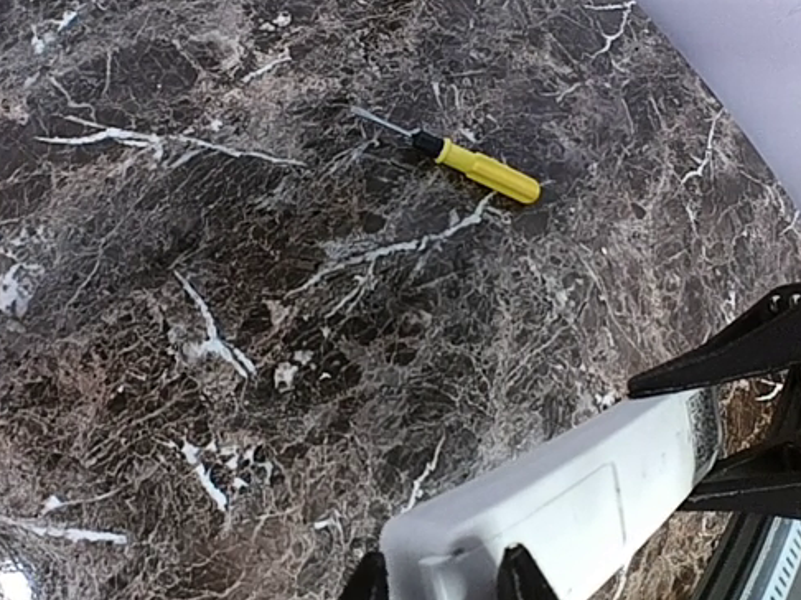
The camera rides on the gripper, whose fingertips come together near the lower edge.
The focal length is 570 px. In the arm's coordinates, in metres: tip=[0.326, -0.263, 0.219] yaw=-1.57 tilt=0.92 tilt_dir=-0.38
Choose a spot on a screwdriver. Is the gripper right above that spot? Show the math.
Screwdriver: pixel (477, 167)
Where the gripper would land: (445, 572)
Gap right in the picture ≈ 0.120 m
Gap up in the picture ≈ 0.233 m
Picture right, in the arm's axes = (cos(yaw), sin(yaw)) = (cos(-1.57), sin(-1.57)) = (0.001, -1.000)
Picture up, in the arm's axes = (-sin(yaw), cos(yaw)) = (1.000, 0.001)
Move = gap right × picture right + gap up × picture up = 0.120 × (0.001, -1.000) + 0.233 × (1.000, 0.001) = (0.233, -0.120) m
New position = tip + move = (0.326, -0.263) + (0.233, -0.120) = (0.559, -0.383) m
Distance to move = √(0.233² + (-0.120)²) = 0.262 m
Lined up (within 0.02 m)? 0.262 ≥ 0.02, so no
